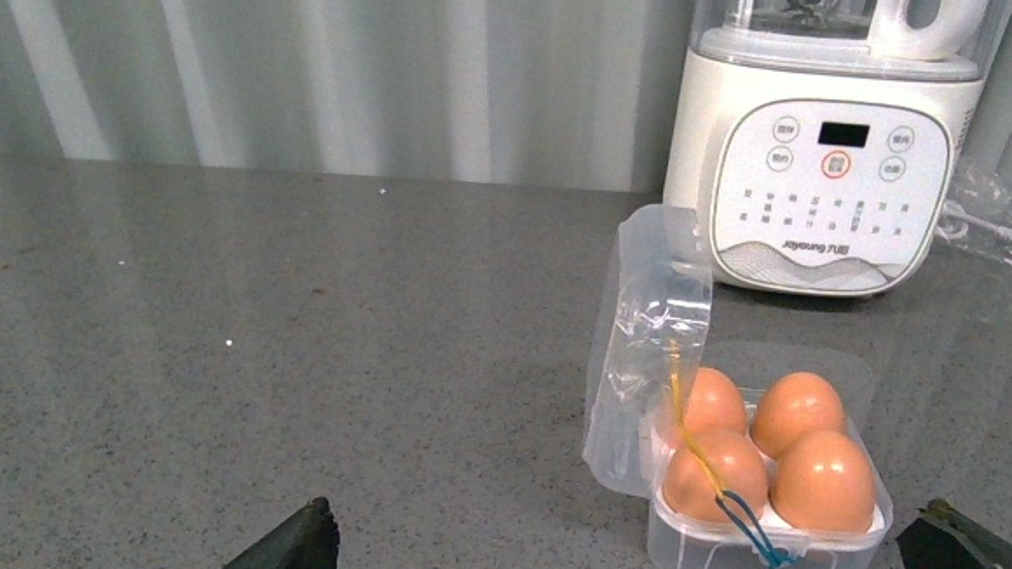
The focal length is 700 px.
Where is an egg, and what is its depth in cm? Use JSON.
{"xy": [824, 489], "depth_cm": 27.3}
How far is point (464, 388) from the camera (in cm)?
41.6
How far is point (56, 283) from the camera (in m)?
0.508
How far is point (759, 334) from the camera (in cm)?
49.7
